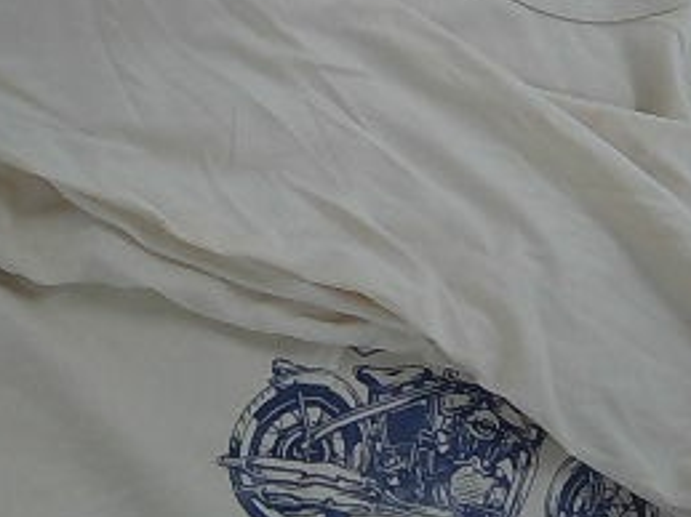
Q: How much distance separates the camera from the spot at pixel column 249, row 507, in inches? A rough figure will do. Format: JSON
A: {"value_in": 16}
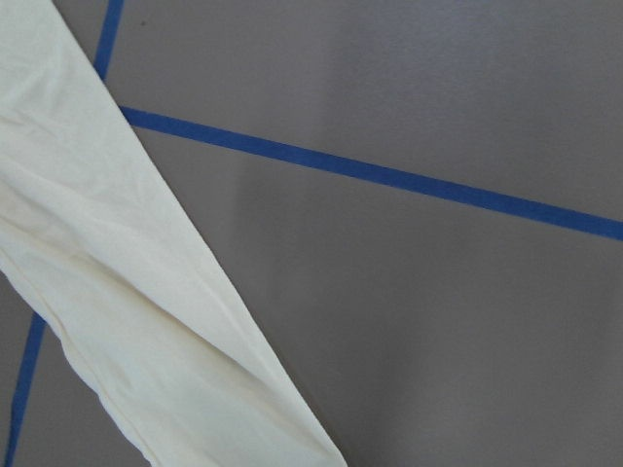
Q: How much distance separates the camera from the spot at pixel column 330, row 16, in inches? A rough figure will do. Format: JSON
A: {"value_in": 10}
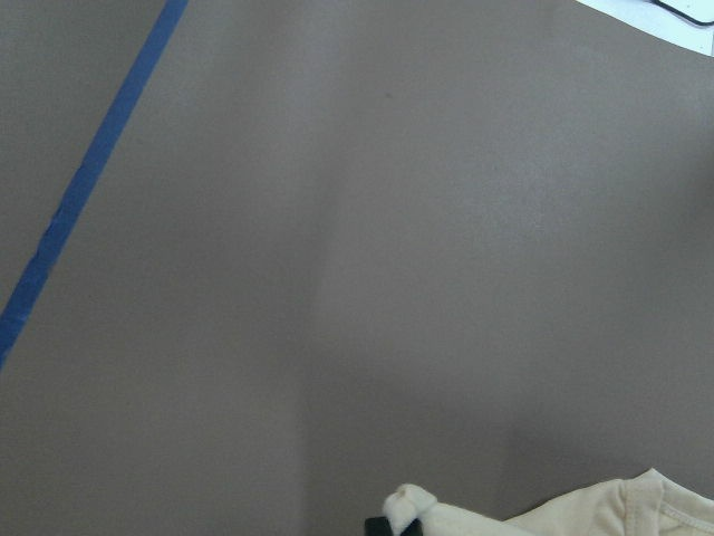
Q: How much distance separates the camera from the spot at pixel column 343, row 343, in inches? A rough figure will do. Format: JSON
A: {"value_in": 10}
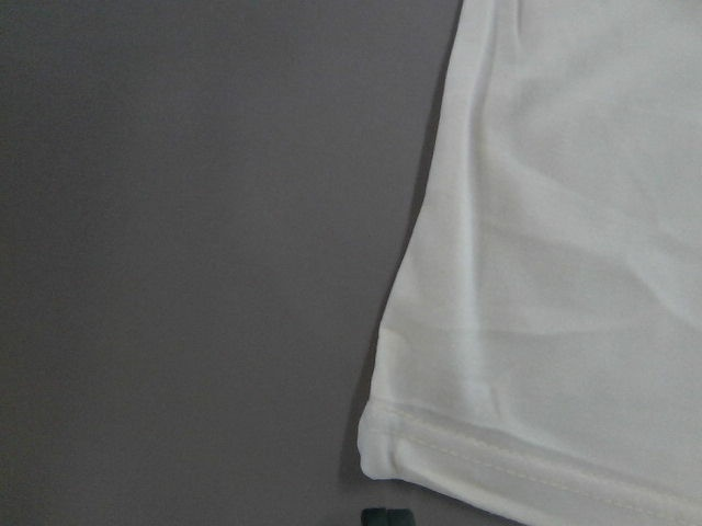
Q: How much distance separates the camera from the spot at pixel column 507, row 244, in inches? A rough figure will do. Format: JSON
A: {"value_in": 7}
